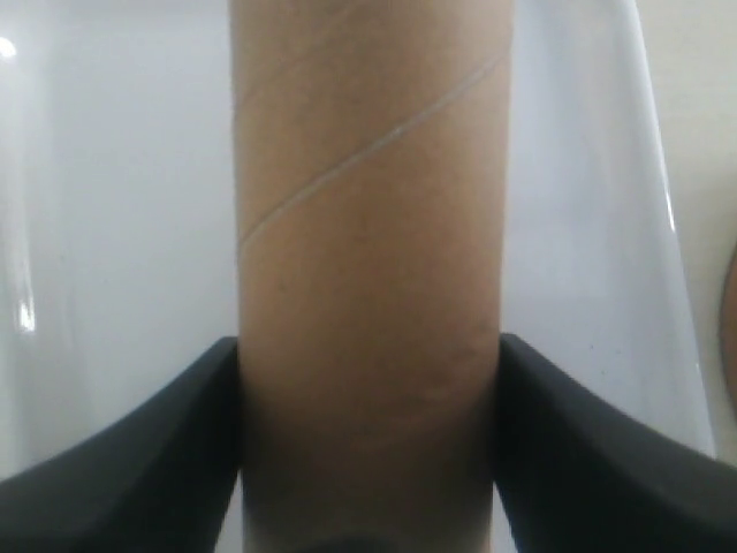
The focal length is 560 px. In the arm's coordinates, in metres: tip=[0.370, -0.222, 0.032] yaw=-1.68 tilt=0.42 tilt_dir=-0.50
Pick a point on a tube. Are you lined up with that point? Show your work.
Tube: at (369, 230)
Spot straight below the gripper: (374, 401)
Gap right in the image ≈ -0.007 m
Gap up in the image ≈ 0.034 m
Image right, in the arm's axes = (cos(yaw), sin(yaw)) = (cos(-1.68), sin(-1.68)) = (-0.109, -0.994)
Image up, in the arm's axes = (-sin(yaw), cos(yaw)) = (0.994, -0.109)
Move = gap right · image right + gap up · image up = -0.007 · (-0.109, -0.994) + 0.034 · (0.994, -0.109) = (0.035, 0.003) m
Target = tip + move = (0.370, -0.222) + (0.035, 0.003) = (0.405, -0.219) m
Distance to move = √(0.035² + 0.003²) = 0.035 m
Lined up (within 0.02 m)? 0.035 ≥ 0.02, so no
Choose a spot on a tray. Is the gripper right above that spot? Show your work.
Tray: at (116, 230)
Spot straight below the gripper: (374, 401)
Gap right in the image ≈ -0.064 m
Gap up in the image ≈ 0.039 m
Image right, in the arm's axes = (cos(yaw), sin(yaw)) = (cos(-1.68), sin(-1.68)) = (-0.109, -0.994)
Image up, in the arm's axes = (-sin(yaw), cos(yaw)) = (0.994, -0.109)
Move = gap right · image right + gap up · image up = -0.064 · (-0.109, -0.994) + 0.039 · (0.994, -0.109) = (0.046, 0.059) m
Target = tip + move = (0.370, -0.222) + (0.046, 0.059) = (0.416, -0.163) m
Distance to move = √(0.046² + 0.059²) = 0.075 m
Lined up (within 0.02 m)? 0.075 ≥ 0.02, so no
